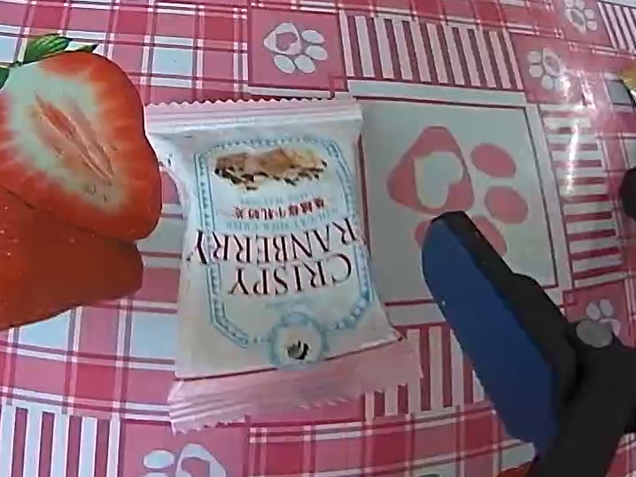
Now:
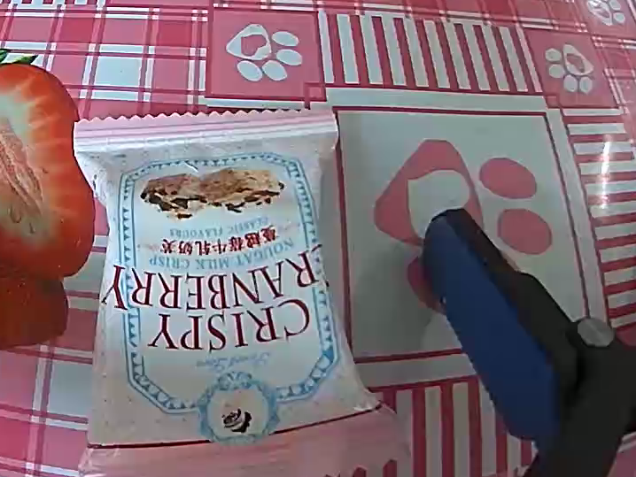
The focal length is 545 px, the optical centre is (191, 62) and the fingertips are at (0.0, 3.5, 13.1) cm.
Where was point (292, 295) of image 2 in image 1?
[338, 251]
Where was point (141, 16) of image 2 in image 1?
[188, 12]
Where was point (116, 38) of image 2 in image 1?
[168, 31]
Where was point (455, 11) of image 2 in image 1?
[453, 16]
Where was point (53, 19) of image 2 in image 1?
[109, 11]
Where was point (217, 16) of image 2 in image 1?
[254, 14]
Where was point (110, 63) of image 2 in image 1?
[164, 53]
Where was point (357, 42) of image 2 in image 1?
[372, 41]
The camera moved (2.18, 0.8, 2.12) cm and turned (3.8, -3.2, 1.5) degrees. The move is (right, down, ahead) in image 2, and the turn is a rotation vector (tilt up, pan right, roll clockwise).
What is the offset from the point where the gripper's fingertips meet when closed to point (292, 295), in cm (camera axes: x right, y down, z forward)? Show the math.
Match in image 1: (338, 251)
Lens distortion: significant, but it mostly cancels in the depth
Corrected for the turn = (338, 251) rotated by (-3.8, 3.2, -1.5) degrees = (381, 292)
Disparity in x = 381 - 292 = 89 px
Pixels from centre = 381 - 191 = 190 px
Depth = (focal length * move right - pixels from centre * move ahead) / disparity = (545 * 2.18 - 190 * 2.12) / 89 = (1188.1 - 402.8) / 89 = 785.3 / 89 = 8.8 cm
Right of the camera ≈ 1.8 cm
Down from the camera ≈ 4.1 cm
From the fingertips = (right, down, depth) - fingertips = (1.8, 4.1, 8.8) - (0.0, 3.5, 13.1) = (1.8, 0.6, -4.3) cm
Between the fingers? maybe
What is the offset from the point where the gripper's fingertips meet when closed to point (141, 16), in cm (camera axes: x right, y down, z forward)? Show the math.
Match in image 1: (188, 12)
Lens distortion: small
Corrected for the turn = (188, 12) rotated by (-3.8, 3.2, -1.5) degrees = (218, 48)
Disparity in x = 218 - 141 = 77 px
Pixels from centre = 218 - 191 = 27 px
Depth = (focal length * move right - pixels from centre * move ahead) / disparity = (545 * 2.18 - 27 * 2.12) / 77 = (1188.1 - 57.24) / 77 = 1130.86 / 77 = 14.7 cm
Right of the camera = (x - centre x) * depth / focal length = (141 - 191) * 14.7 / 545 = -1.3 cm
Down from the camera = (y - centre y) * depth / focal length = (16 - 62) * 14.7 / 545 = -1.2 cm
From the fingertips = (right, down, depth) - fingertips = (-1.3, -1.2, 14.7) - (0.0, 3.5, 13.1) = (-1.3, -4.7, 1.6) cm
Between the fingers? no
